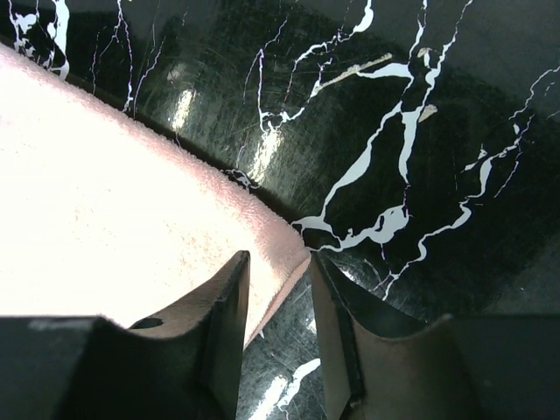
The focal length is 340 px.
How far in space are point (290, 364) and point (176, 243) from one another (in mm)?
93

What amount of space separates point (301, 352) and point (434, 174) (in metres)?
0.115

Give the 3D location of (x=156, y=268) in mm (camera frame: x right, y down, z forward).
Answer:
(-77, 33, 206)

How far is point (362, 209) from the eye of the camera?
6.13 inches

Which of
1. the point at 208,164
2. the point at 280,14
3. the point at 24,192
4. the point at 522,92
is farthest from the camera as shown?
the point at 24,192

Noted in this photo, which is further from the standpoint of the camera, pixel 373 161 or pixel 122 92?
pixel 122 92

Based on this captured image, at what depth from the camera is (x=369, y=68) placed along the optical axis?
0.142 metres

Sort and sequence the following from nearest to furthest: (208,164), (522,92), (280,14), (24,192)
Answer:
(522,92) → (280,14) → (208,164) → (24,192)

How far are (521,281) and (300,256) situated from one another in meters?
0.093

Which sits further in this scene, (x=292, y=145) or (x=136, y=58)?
(x=136, y=58)

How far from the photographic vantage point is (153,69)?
0.600ft

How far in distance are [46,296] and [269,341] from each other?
18.0cm

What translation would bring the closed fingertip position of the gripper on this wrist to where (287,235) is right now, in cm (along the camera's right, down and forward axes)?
(0.4, -0.9, 1.9)

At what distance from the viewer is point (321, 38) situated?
0.480 feet

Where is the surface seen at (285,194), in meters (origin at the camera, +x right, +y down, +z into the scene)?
(0.001, -0.009, 0.169)

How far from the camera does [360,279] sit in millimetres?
164

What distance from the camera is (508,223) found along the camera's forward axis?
134 mm

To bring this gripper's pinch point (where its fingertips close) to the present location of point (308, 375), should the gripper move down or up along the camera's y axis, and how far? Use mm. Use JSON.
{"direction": "down", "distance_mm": 70}

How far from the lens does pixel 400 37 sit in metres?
0.135

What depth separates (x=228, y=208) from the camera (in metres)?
0.171

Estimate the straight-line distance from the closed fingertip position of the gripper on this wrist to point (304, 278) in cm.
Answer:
3.2

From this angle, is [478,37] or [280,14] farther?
[280,14]

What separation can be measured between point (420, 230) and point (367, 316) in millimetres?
82

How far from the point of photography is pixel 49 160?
0.719 ft

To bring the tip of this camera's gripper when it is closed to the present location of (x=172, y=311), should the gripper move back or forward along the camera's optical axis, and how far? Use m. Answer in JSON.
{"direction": "back", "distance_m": 0.067}

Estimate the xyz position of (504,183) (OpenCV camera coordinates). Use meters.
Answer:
(0.086, -0.012, 0.132)

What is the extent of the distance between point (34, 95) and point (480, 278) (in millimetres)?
263
